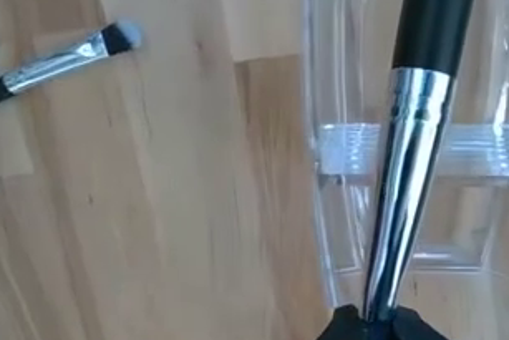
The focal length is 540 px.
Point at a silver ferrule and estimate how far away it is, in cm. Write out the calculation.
Pixel: (421, 87)
Edge pixels: (374, 320), (425, 70)
Apparent size = √((425 - 374)² + (320 - 70)²) = 255 px
Actual size ≈ 4.5 cm
Distance from the camera = focal length · actual size / apparent size = 540 · 4.5 / 255 = 9.5 cm
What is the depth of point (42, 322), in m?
0.234
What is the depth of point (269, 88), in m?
0.195
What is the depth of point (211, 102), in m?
0.198
